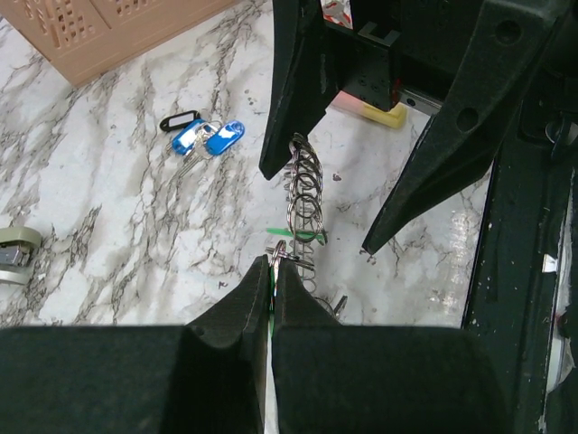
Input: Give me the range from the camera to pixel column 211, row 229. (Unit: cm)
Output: Estimated at 35.5 cm.
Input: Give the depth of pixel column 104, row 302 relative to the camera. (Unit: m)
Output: About 0.343 m from the camera.
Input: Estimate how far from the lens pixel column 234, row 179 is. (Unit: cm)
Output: Pixel column 234, row 179 sits about 37.1 cm away.
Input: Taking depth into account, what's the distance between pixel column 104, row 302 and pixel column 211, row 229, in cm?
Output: It's about 12.6 cm.
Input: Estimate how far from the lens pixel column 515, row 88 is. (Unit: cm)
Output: It's 13.1 cm away.
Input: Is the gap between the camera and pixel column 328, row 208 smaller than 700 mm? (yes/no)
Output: Yes
